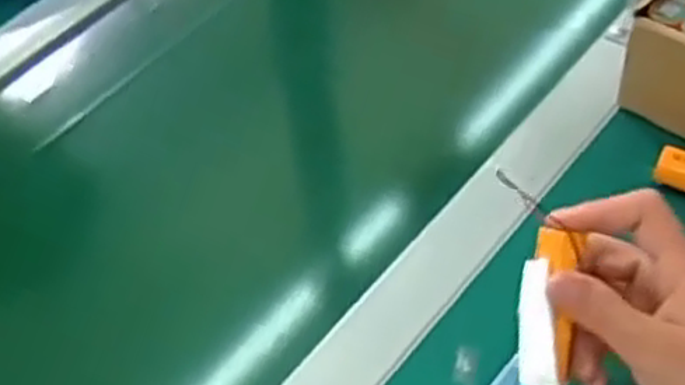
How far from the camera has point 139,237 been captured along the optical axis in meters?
1.099

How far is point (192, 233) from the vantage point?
111.3 cm

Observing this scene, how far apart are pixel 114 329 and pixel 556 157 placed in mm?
688

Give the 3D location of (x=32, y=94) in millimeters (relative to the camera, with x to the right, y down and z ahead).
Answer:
(-312, -99, 975)

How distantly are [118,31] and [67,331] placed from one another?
371 millimetres

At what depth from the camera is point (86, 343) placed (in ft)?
3.677

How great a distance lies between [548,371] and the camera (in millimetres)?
432

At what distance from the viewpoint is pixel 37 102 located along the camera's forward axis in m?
0.985

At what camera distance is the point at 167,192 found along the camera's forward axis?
3.544ft

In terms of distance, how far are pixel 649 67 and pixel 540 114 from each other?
7.6 centimetres

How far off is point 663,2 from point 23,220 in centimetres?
73.2

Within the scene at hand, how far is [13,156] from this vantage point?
101.2cm

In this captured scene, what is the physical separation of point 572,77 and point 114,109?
1.736 ft

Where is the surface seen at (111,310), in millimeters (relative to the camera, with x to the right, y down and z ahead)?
(-267, 135, 1122)

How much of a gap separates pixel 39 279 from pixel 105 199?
0.386 ft

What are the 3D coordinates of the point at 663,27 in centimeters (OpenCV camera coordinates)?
(18.1, -9.3, 55.2)

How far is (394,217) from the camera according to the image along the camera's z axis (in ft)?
5.074

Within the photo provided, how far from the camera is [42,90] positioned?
974 millimetres
